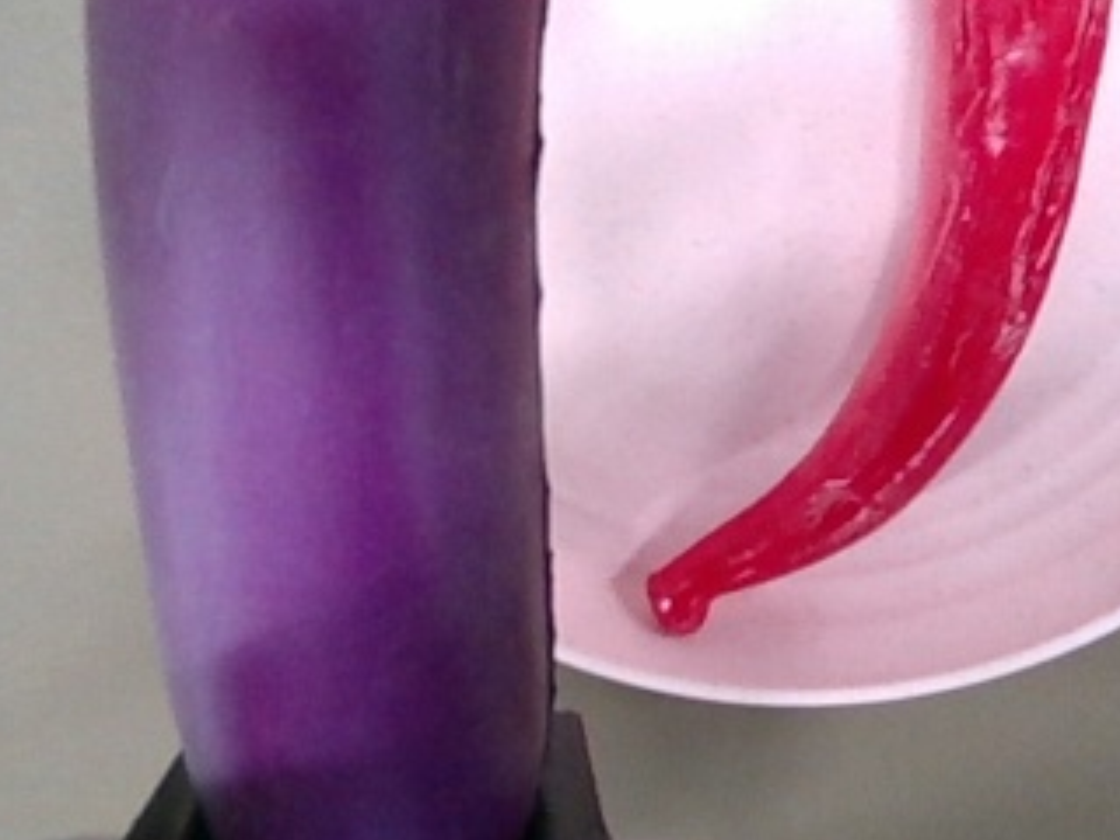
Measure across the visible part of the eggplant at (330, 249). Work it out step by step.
Real size ≈ 3.3 cm
Edges: (102, 236), (535, 261)
Size in pixels = √((535 − 102)² + (261 − 236)²) = 434 px
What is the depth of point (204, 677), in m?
0.114
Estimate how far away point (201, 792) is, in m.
0.124
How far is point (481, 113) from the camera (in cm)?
9.8
